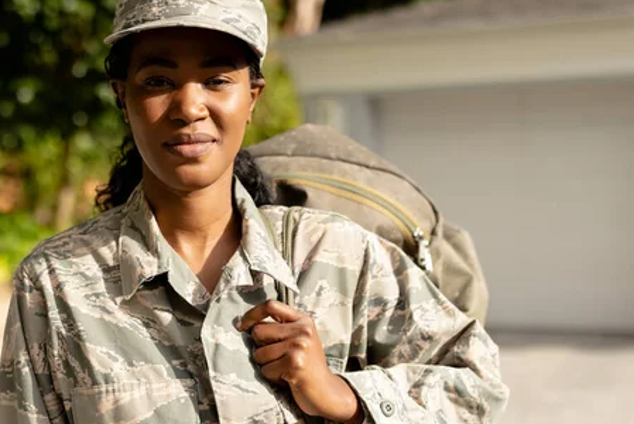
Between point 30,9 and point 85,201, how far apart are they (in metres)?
3.31

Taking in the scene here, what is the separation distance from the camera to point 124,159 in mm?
1987

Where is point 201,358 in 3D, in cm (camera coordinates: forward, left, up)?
(166, 18, -23)

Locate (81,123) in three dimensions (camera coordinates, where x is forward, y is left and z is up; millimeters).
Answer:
(9790, 2152, 806)

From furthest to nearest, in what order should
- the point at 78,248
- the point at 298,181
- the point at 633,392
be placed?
the point at 633,392, the point at 298,181, the point at 78,248

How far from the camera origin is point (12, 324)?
1661 mm

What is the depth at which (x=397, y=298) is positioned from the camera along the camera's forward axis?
5.92 feet

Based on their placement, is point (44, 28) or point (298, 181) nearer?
point (298, 181)

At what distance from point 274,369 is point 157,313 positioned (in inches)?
8.0

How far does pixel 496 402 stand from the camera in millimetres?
1832

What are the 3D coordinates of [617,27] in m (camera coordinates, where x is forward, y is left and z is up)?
(9.67, -2.70, 1.65)

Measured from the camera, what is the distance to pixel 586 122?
10.2 m

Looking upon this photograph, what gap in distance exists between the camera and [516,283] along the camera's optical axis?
1068 centimetres

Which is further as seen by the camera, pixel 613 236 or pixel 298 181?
pixel 613 236

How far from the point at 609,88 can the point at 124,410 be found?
358 inches

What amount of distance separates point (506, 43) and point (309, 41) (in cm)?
197

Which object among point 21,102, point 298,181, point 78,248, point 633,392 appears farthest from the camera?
point 21,102

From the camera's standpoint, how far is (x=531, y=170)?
414 inches

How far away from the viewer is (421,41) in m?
10.4

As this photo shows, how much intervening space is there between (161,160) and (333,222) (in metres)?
0.32

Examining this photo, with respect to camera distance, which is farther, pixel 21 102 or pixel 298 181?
pixel 21 102

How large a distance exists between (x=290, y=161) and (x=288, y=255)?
43cm

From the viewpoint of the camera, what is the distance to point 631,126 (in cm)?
1006
